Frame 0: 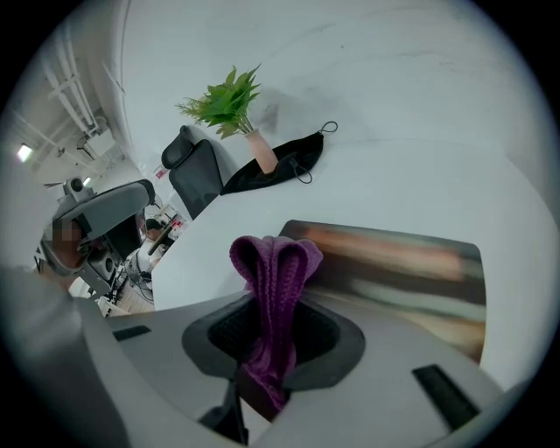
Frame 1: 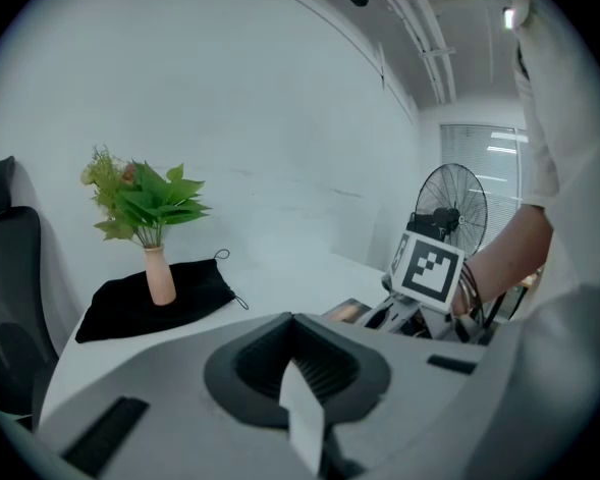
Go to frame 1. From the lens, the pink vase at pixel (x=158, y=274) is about twenty-four centimetres away.
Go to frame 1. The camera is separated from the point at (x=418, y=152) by one hundred fifty-seven centimetres.
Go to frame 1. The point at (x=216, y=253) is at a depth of forty-four centimetres.
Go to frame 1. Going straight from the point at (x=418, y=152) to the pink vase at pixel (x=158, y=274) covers two hundred fifty-nine centimetres.
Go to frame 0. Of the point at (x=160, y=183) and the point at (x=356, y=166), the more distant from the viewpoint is the point at (x=160, y=183).
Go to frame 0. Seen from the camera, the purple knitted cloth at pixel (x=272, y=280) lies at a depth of eight centimetres.
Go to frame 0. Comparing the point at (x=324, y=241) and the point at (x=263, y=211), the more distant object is the point at (x=263, y=211).
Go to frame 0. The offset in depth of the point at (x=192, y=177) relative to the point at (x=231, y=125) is thirty-nine centimetres.
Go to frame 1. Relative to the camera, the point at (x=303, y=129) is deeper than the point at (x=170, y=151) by twenty-three centimetres.
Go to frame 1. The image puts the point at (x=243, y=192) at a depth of forty-five centimetres.
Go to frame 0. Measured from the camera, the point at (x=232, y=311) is seven centimetres away.
